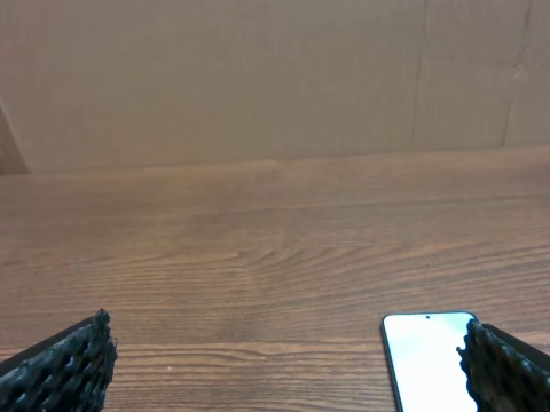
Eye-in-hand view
[INFO] estimated 3D distance, the surface at column 337, row 286 to the surface at column 512, row 128: 44 centimetres
[INFO] range to the surface at column 525, row 60: 53 centimetres
[INFO] dist the surface at column 226, row 359 to the surface at column 525, row 60: 58 centimetres
[INFO] closer to viewer the surface at column 248, row 270 vs the surface at column 260, row 169: the surface at column 248, row 270
[INFO] proximity winner the surface at column 315, row 192 vs the surface at column 337, row 286: the surface at column 337, row 286
[INFO] the surface at column 512, row 128 depth (from camera): 57 centimetres
[INFO] the surface at column 315, row 192 to the surface at column 260, row 169 straight line: 12 centimetres
